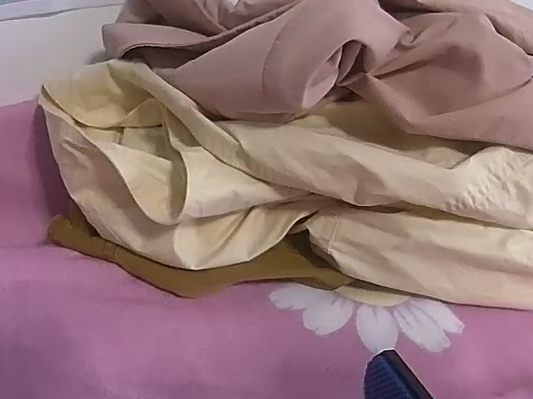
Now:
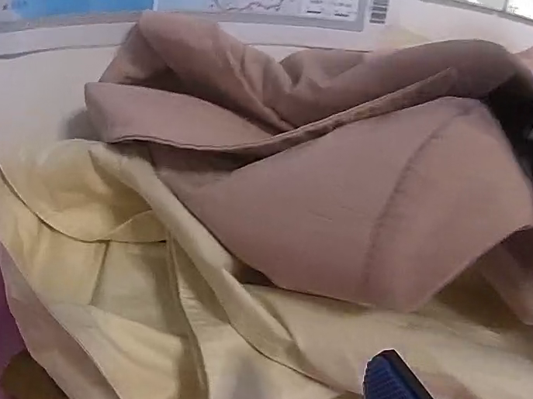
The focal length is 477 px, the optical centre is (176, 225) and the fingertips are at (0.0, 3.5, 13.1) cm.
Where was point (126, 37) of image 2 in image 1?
out of view
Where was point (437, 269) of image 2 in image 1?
[306, 70]
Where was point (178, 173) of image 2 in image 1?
[165, 68]
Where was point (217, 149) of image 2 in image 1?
[184, 46]
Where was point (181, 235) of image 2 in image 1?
[167, 99]
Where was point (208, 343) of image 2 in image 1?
[187, 155]
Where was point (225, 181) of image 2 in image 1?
[193, 64]
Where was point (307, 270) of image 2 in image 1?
[234, 93]
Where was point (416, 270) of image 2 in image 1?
[293, 75]
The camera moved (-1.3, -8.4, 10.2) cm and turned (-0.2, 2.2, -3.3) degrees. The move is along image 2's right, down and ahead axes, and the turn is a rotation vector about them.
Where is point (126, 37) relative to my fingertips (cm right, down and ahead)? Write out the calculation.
Same point in image 1: out of view, so can't triangulate
Estimated depth ≈ 22.1 cm
Right of the camera ≈ -2.5 cm
Down from the camera ≈ -9.3 cm
From the fingertips = (right, down, depth) - fingertips = (-2.5, -9.3, 22.1) - (0.0, 3.5, 13.1) = (-2.5, -12.8, 9.0) cm
Between the fingers? no
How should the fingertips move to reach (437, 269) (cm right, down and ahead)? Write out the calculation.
Same point in image 1: (306, 70)
Lens distortion: too large to triangulate
Estimated depth ≈ 13.3 cm
Right of the camera ≈ 8.2 cm
Down from the camera ≈ 1.4 cm
From the fingertips = (right, down, depth) - fingertips = (8.2, 1.4, 13.3) - (0.0, 3.5, 13.1) = (8.2, -2.1, 0.2) cm
Between the fingers? no
